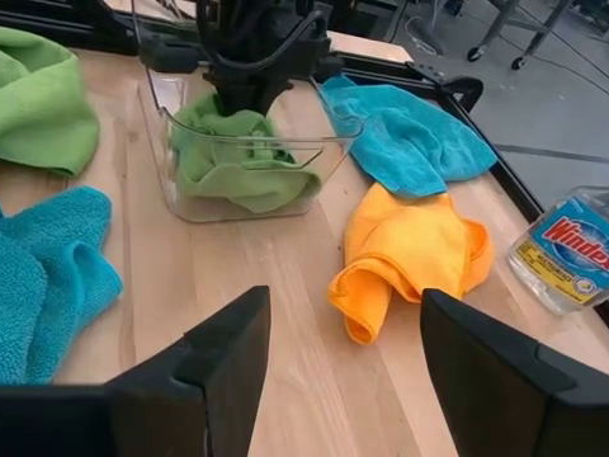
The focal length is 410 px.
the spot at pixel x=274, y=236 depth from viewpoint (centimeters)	38
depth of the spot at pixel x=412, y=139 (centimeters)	54
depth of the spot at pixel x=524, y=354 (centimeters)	7
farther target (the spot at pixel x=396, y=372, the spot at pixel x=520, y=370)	spot at pixel x=396, y=372
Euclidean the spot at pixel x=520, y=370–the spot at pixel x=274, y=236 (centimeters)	33
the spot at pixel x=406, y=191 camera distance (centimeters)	45
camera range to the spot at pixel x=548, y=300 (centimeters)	43
